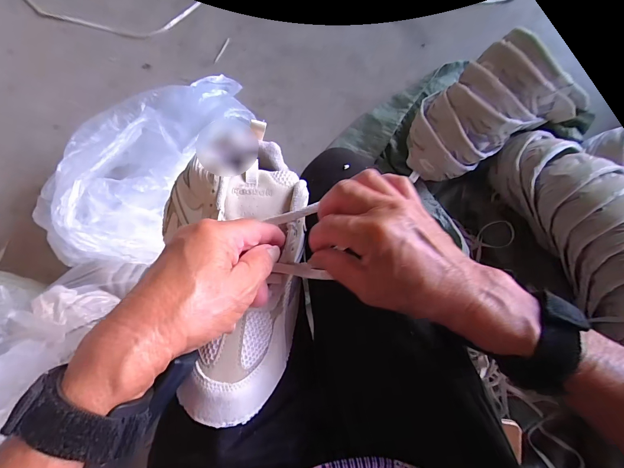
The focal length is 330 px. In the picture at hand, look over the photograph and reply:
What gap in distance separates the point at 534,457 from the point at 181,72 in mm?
1043

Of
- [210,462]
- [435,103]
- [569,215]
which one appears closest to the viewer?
[210,462]

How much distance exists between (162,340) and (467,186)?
647mm

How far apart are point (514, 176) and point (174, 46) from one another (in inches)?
31.16

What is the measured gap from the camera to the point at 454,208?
0.670 meters

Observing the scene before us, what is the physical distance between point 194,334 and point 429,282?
0.468 ft

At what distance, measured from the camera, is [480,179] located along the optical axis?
0.649 meters

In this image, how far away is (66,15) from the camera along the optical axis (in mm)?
802

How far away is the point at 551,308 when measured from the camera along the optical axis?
201 mm

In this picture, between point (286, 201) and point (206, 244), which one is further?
point (286, 201)

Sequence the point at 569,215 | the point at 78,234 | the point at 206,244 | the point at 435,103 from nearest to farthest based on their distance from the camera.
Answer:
the point at 206,244
the point at 78,234
the point at 569,215
the point at 435,103

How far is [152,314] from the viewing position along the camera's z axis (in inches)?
6.67

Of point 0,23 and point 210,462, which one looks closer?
point 210,462

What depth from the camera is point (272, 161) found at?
33.3cm

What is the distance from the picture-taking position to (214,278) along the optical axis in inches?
7.48

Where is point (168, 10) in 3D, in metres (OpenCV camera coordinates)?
(-0.339, -0.526, 0.781)

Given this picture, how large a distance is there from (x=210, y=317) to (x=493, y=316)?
16.7 centimetres

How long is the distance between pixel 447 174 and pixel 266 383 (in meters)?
0.511

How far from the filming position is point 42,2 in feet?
2.633

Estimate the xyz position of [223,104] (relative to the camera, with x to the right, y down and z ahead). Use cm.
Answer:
(-17.8, -26.0, 66.9)

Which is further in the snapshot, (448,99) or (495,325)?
(448,99)

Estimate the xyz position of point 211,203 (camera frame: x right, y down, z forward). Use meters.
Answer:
(-0.082, -0.025, 0.273)

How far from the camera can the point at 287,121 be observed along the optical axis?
2.484ft
